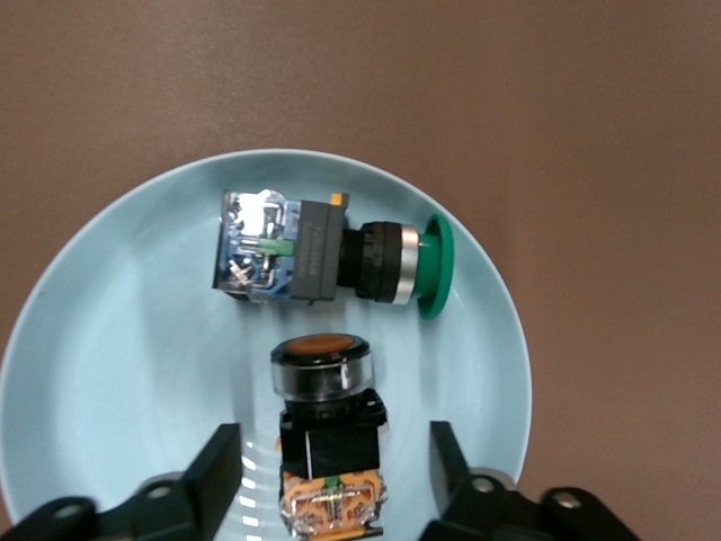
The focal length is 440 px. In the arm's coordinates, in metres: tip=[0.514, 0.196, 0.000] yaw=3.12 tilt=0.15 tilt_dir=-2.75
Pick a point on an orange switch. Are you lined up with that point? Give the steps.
Orange switch: at (327, 434)
Where the gripper would land: (336, 440)
Offset right in the image ≈ -0.004 m
Offset up in the image ≈ 0.010 m
Image right, in the arm's axes = (cos(yaw), sin(yaw)) = (cos(3.12), sin(3.12)) = (-1.000, 0.022)
Image up, in the arm's axes = (-sin(yaw), cos(yaw)) = (-0.022, -1.000)
Move = offset right × image right + offset up × image up = -0.004 × (-1.000, 0.022) + 0.010 × (-0.022, -1.000) = (0.004, -0.010) m
New position = tip + move = (0.514, 0.196) + (0.004, -0.010) = (0.518, 0.186) m
Distance to move = √(0.004² + (-0.010)²) = 0.011 m
Lined up (within 0.02 m)? 0.011 < 0.02, so yes
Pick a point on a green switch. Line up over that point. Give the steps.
Green switch: at (327, 251)
Where the gripper would land: (336, 440)
Offset right in the image ≈ -0.004 m
Offset up in the image ≈ 0.070 m
Image right, in the arm's axes = (cos(yaw), sin(yaw)) = (cos(3.12), sin(3.12)) = (-1.000, 0.022)
Image up, in the arm's axes = (-sin(yaw), cos(yaw)) = (-0.022, -1.000)
Move = offset right × image right + offset up × image up = -0.004 × (-1.000, 0.022) + 0.070 × (-0.022, -1.000) = (0.002, -0.070) m
New position = tip + move = (0.514, 0.196) + (0.002, -0.070) = (0.516, 0.126) m
Distance to move = √(0.002² + (-0.070)²) = 0.070 m
Lined up to begin with (within 0.02 m)? 0.070 ≥ 0.02, so no
